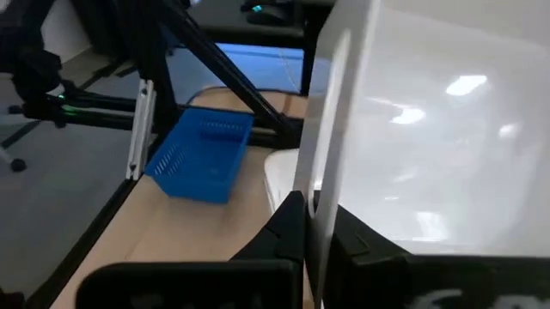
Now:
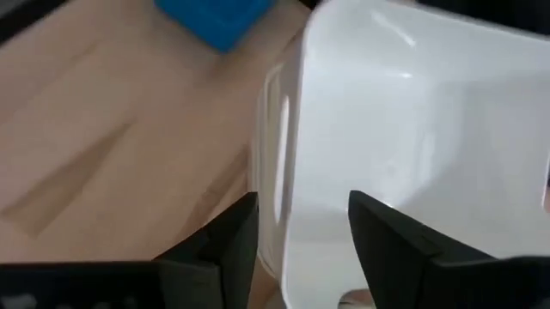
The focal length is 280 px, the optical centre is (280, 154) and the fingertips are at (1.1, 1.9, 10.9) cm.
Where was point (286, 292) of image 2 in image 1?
out of view
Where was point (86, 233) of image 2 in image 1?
out of view
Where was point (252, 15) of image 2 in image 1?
[235, 171]
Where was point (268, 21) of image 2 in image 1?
[244, 169]
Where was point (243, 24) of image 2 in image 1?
[232, 179]
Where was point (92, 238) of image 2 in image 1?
out of view
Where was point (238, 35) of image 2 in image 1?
[230, 187]
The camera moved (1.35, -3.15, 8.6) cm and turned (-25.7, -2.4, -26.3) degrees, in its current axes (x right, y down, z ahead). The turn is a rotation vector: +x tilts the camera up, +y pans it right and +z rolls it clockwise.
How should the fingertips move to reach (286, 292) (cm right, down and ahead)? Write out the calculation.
Match in image 1: out of view, so can't triangulate
Depth ≈ 14.5 cm
Right of the camera ≈ 0.3 cm
Down from the camera ≈ 7.3 cm
From the fingertips = (right, down, depth) − fingertips = (0.3, 7.3, 14.5) − (1.1, 1.9, 10.9) = (-0.8, 5.4, 3.6) cm
Between the fingers? no
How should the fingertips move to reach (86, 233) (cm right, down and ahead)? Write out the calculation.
Match in image 1: out of view, so can't triangulate
Depth ≈ 20.4 cm
Right of the camera ≈ -14.4 cm
Down from the camera ≈ 5.9 cm
From the fingertips = (right, down, depth) − fingertips = (-14.4, 5.9, 20.4) − (1.1, 1.9, 10.9) = (-15.5, 4.0, 9.5) cm
Between the fingers? no
